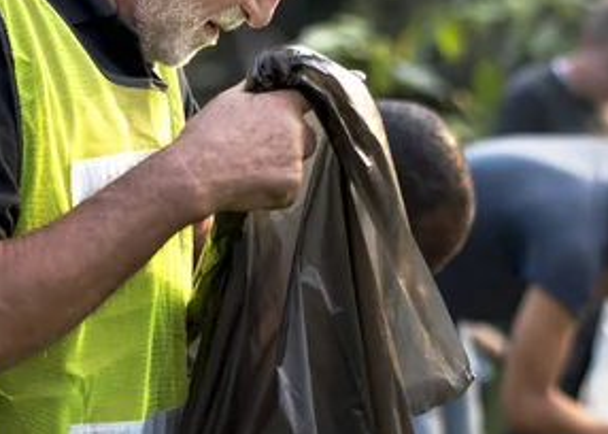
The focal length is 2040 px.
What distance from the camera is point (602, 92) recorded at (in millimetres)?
5772

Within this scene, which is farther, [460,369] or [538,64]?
[538,64]

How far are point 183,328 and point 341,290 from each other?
153 millimetres

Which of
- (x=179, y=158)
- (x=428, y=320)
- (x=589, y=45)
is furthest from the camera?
(x=589, y=45)

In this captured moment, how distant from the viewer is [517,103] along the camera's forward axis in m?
5.76

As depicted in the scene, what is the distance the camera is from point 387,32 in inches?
289

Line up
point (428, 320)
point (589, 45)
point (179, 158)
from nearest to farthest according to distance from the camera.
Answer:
point (179, 158)
point (428, 320)
point (589, 45)

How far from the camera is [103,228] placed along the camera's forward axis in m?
1.65

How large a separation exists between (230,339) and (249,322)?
24mm

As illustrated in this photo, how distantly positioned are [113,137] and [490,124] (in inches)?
169

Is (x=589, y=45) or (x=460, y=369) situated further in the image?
(x=589, y=45)

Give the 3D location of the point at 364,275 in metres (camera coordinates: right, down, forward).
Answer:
(0.06, 0.06, 1.94)

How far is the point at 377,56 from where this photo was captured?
5.33 m

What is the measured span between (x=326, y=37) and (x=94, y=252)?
139 inches

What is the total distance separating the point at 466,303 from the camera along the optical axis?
4.06 m

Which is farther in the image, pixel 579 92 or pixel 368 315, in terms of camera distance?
pixel 579 92

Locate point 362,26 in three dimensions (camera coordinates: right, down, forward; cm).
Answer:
(16, -51, 548)

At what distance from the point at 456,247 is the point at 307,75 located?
101 cm

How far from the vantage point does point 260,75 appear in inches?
71.4

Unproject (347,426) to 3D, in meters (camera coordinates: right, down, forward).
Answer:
(0.04, 0.20, 1.90)

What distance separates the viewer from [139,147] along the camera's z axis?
5.95 ft

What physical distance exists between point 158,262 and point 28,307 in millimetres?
240

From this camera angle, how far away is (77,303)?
166 cm
